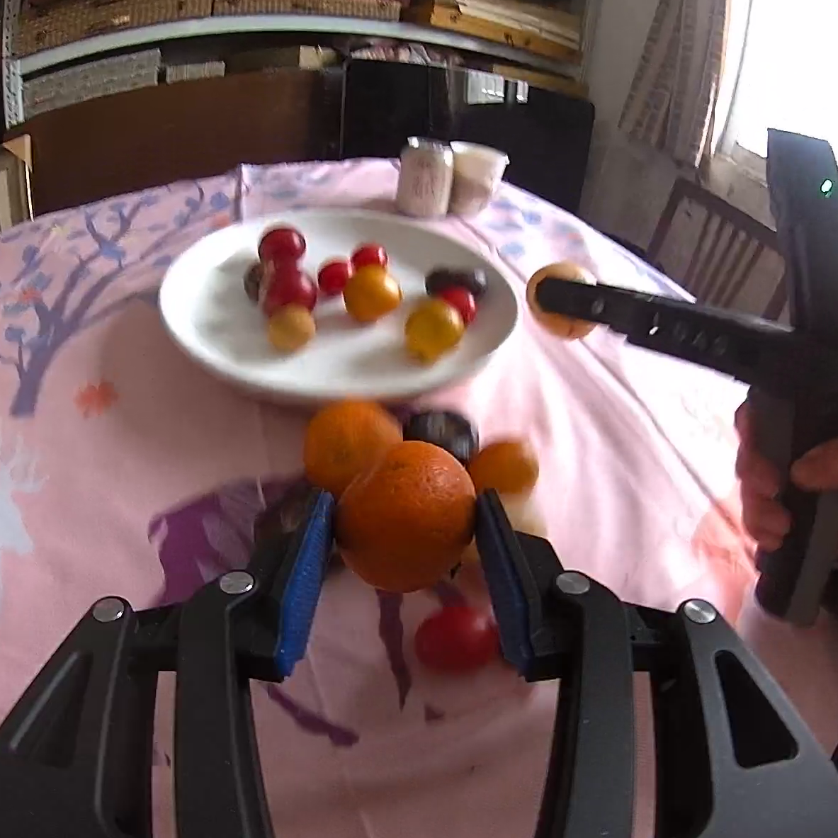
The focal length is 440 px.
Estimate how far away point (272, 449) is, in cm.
22.2
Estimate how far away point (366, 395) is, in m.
0.209
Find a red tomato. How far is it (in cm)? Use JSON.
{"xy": [457, 638], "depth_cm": 14.4}
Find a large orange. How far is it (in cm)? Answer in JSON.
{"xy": [406, 516], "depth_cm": 10.6}
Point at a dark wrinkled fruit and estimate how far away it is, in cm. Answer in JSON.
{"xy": [438, 280], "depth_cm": 31.7}
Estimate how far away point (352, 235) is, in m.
0.387
